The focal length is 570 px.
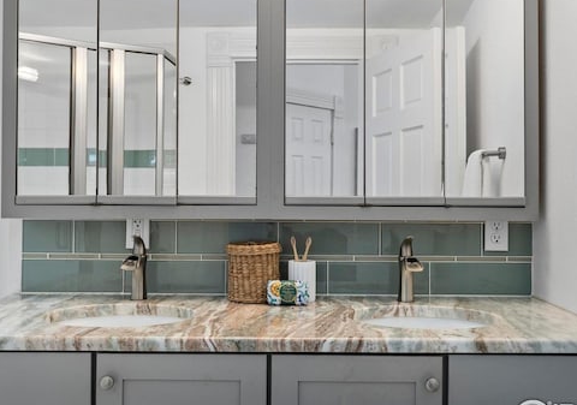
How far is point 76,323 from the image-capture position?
1782 mm

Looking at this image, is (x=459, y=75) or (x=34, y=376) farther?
(x=459, y=75)

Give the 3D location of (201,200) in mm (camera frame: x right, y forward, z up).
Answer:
(-294, 1906, 8)

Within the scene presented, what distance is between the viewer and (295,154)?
1915mm

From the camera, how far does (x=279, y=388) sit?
1.42 metres

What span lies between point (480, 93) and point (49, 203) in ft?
4.92

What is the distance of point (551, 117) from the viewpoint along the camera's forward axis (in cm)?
186

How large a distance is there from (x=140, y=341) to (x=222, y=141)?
77 centimetres

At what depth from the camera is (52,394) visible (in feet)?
4.65

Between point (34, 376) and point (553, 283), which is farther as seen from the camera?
point (553, 283)

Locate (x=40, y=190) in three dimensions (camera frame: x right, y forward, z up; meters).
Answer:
(-0.84, 1.91, 0.04)

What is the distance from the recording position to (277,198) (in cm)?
191

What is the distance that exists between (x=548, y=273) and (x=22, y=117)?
1.84 metres

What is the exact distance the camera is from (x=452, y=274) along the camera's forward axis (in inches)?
80.8

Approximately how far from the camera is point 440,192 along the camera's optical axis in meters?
1.91

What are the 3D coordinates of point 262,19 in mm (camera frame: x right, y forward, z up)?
(-88, 1913, 617)

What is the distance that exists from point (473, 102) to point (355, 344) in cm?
97

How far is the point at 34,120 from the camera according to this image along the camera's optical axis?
6.26 feet

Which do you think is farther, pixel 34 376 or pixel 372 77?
pixel 372 77

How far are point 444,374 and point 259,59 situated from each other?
1143mm

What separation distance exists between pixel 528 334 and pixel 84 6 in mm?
1712
